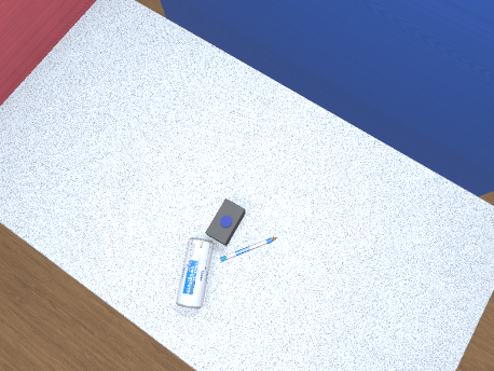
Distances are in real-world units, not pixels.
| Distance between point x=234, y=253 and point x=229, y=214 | 9 cm |
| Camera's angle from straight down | 14° |
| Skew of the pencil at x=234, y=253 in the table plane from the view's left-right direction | 21° |
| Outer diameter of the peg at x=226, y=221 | 2 cm |
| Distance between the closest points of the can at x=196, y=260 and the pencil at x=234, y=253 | 2 cm |
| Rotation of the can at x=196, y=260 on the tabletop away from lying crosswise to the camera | 81° |
